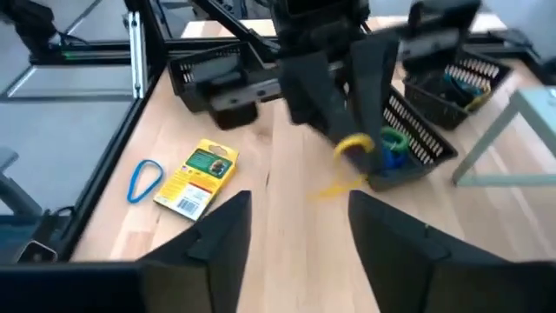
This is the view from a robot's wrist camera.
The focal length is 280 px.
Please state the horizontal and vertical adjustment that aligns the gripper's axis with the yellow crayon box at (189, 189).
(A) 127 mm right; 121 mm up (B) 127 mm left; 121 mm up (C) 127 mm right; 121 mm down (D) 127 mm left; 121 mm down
D
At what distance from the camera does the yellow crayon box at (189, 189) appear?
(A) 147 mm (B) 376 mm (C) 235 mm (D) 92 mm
B
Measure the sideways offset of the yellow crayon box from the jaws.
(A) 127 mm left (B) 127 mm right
A
